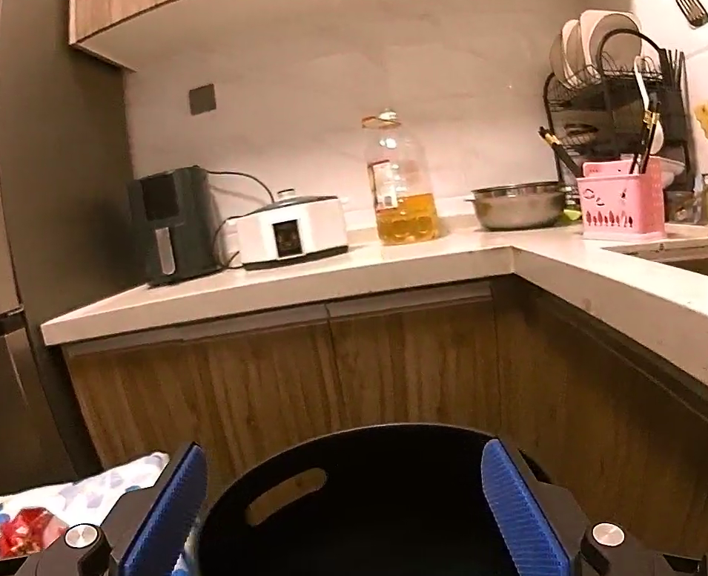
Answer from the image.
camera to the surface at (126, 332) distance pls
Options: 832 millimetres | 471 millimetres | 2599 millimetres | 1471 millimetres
832 millimetres
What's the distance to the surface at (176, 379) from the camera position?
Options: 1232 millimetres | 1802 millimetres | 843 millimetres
843 millimetres
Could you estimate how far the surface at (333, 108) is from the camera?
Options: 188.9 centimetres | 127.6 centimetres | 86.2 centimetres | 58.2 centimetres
127.6 centimetres
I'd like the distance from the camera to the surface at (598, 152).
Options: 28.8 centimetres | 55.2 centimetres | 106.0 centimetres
106.0 centimetres
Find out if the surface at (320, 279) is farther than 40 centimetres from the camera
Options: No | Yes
Yes
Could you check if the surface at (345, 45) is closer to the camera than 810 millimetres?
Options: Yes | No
No
